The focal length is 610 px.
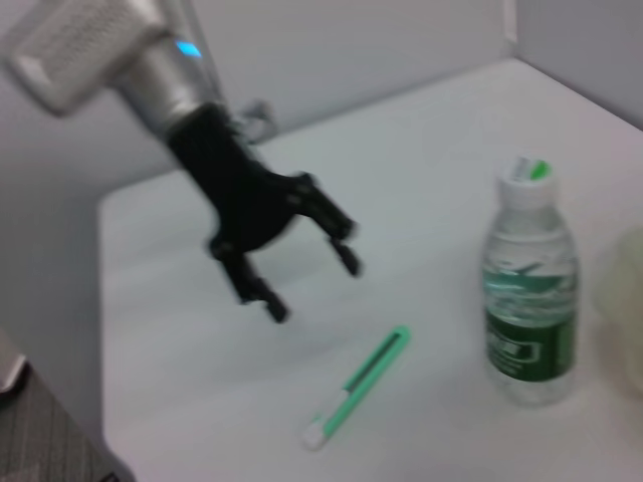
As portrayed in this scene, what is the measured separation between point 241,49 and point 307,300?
358 mm

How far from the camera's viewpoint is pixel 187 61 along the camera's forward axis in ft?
1.263

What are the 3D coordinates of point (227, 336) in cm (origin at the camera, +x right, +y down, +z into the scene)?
(-8.9, 8.3, 53.7)

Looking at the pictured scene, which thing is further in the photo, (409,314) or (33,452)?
(33,452)

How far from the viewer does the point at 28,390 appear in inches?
63.15

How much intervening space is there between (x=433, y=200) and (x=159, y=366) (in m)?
0.314

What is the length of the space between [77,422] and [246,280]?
70.8 cm

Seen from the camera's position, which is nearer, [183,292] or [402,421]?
[402,421]

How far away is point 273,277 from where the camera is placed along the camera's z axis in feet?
1.925

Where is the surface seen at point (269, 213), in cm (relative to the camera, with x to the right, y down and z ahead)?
(-3.9, -2.0, 40.8)

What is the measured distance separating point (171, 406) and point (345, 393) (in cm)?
14.3

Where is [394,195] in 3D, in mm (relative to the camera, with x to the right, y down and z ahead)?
(71, -51, 652)

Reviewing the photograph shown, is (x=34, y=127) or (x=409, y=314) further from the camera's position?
(x=34, y=127)

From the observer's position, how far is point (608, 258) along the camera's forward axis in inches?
20.47

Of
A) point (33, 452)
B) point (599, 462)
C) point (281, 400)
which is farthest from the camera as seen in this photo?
point (33, 452)

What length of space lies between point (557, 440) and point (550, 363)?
2.07 inches

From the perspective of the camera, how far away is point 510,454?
400mm

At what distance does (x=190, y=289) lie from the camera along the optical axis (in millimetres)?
598

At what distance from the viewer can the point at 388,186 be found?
2.192 ft

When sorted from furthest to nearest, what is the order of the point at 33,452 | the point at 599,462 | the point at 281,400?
the point at 33,452, the point at 281,400, the point at 599,462

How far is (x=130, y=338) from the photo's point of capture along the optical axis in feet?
1.841

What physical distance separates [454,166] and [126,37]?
1.344 ft

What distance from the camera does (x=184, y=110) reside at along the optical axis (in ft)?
1.249
